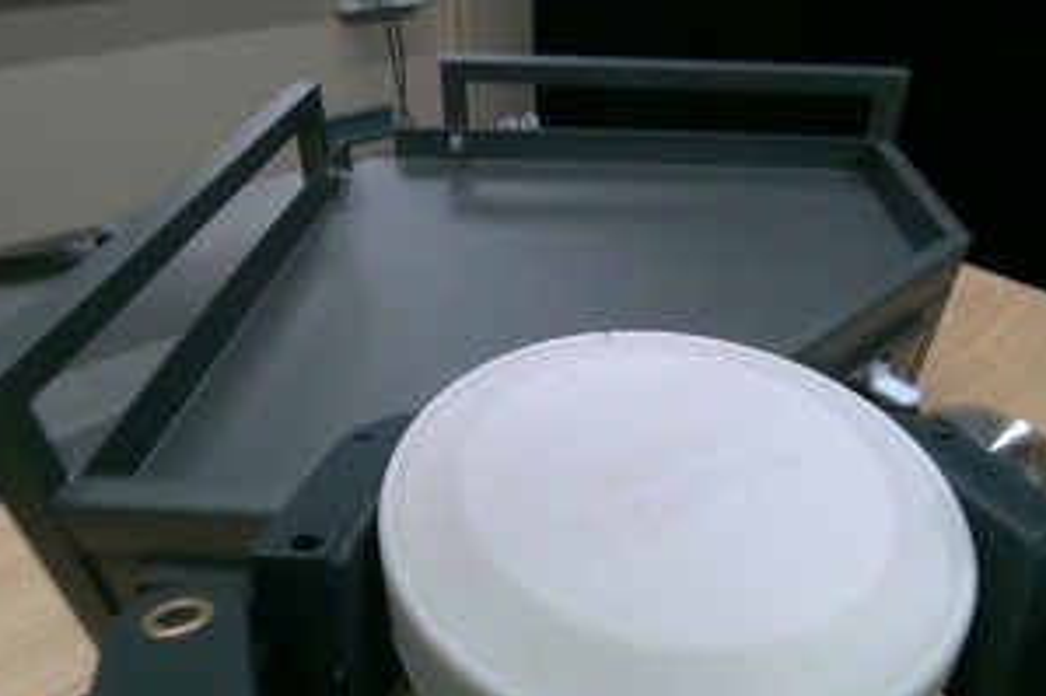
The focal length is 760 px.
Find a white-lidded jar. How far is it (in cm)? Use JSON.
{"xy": [680, 554], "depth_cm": 7.0}
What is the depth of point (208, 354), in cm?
27.4
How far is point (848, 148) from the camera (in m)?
0.402
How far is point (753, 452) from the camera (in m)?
0.081
